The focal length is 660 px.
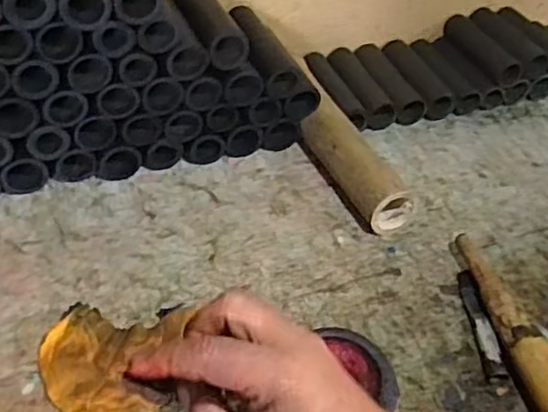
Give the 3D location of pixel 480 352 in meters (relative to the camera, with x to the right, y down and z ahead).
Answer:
(0.229, 0.160, 0.738)

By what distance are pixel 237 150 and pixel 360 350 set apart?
431 mm

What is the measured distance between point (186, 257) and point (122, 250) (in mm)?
79

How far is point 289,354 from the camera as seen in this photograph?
35.2cm

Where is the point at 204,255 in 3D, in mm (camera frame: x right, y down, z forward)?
(-83, 58, 823)

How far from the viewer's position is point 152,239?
844 millimetres

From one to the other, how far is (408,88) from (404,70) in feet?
0.25

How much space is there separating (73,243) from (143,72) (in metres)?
0.23

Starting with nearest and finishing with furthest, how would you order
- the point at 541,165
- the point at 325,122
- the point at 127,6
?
the point at 127,6 → the point at 325,122 → the point at 541,165

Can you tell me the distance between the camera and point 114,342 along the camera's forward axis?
2.356 ft

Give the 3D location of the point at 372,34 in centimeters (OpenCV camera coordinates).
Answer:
(17.6, -30.5, 114.7)

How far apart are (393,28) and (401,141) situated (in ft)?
0.79

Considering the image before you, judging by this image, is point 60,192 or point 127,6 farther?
point 60,192

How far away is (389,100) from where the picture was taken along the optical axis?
1.03 m

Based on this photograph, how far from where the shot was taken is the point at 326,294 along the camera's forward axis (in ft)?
2.59

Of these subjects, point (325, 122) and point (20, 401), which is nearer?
point (20, 401)

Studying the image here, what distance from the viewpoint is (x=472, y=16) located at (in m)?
1.20

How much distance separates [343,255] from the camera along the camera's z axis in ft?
2.77

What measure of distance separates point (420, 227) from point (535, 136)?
35.0 cm

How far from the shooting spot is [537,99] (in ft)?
3.83

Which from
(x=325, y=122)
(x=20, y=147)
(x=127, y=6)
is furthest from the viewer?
(x=325, y=122)

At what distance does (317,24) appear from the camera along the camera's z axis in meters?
1.10
